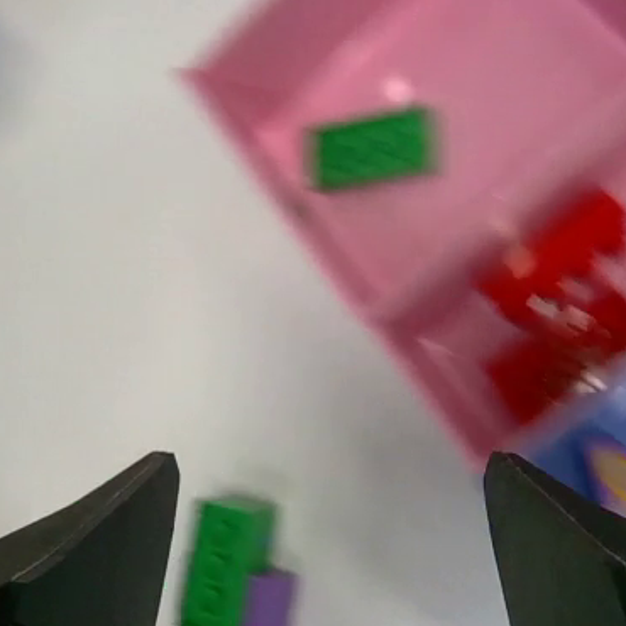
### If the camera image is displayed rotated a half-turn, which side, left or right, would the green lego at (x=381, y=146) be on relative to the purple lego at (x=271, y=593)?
left

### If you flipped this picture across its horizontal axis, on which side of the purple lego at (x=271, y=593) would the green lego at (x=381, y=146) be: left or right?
right

